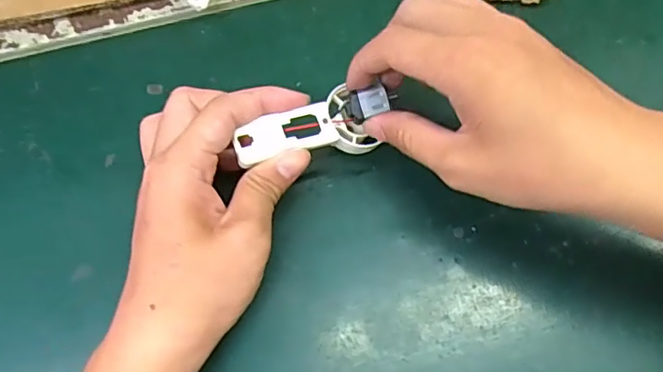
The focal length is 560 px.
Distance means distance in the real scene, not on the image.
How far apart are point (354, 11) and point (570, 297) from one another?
0.231 metres

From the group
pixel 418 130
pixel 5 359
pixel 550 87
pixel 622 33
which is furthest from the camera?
pixel 622 33

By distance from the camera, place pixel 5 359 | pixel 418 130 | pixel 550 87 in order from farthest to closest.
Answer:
1. pixel 5 359
2. pixel 418 130
3. pixel 550 87

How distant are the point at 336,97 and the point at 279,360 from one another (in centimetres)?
15.1

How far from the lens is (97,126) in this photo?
364 mm

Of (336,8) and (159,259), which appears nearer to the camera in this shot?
(159,259)

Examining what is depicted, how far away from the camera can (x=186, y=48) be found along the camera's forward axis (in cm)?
38.4

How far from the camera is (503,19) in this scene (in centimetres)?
25.7

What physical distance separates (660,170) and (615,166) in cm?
1.8

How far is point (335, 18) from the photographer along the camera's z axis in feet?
1.274

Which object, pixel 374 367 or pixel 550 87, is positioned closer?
pixel 550 87

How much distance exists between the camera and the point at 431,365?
1.009 feet

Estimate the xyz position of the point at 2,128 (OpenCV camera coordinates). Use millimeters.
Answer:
(-215, -38, 366)

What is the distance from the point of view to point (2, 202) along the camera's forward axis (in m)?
0.349

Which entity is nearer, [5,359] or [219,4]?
[5,359]

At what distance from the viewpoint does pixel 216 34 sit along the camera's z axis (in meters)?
0.387

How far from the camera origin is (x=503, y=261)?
0.327 meters

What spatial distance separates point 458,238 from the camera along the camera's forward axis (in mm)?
333

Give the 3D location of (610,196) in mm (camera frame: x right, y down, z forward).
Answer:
(116, 4, 233)

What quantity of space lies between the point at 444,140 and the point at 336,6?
16.6 cm

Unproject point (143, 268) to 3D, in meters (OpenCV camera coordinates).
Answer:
(-0.086, 0.038, 0.256)

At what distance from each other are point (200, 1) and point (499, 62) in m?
0.219
